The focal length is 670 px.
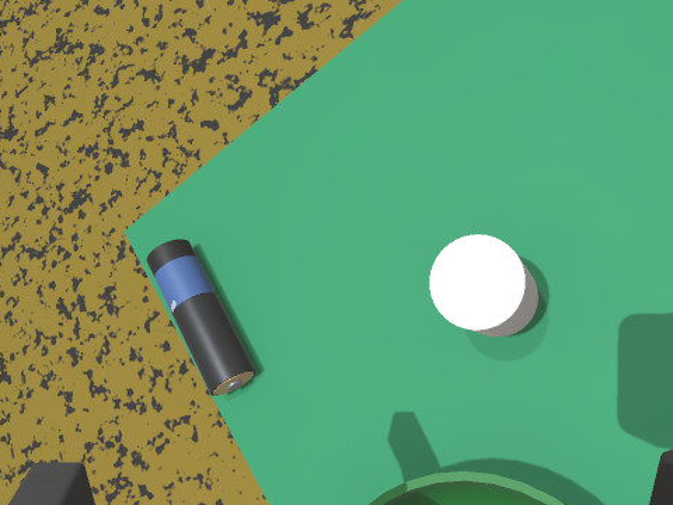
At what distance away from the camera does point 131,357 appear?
32.5 centimetres

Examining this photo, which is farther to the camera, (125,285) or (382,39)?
(125,285)

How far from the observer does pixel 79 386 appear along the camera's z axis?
1.093 ft

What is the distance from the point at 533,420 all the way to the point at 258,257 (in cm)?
13.9

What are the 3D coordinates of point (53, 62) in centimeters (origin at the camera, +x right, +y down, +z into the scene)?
(-15.4, -10.4, 37.6)

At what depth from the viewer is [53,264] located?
35.2 centimetres

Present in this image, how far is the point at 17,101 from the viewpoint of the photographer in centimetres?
38.1

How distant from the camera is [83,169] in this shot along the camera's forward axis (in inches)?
13.99

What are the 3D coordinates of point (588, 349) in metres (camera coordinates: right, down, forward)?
(0.096, 0.037, 0.249)

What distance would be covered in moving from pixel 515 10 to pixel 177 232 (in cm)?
18.5

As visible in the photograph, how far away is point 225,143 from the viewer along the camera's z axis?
326 millimetres

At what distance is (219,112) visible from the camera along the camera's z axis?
12.99 inches

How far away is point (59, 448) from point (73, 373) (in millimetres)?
36

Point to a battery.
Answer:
[199, 317]

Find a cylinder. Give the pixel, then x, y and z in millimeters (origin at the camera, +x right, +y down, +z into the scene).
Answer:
(483, 286), at (49, 11, 219)

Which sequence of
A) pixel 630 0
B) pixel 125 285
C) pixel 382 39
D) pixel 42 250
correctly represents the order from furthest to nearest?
pixel 42 250
pixel 125 285
pixel 382 39
pixel 630 0

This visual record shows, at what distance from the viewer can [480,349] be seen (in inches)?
10.40

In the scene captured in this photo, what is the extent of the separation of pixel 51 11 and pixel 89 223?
0.13 meters
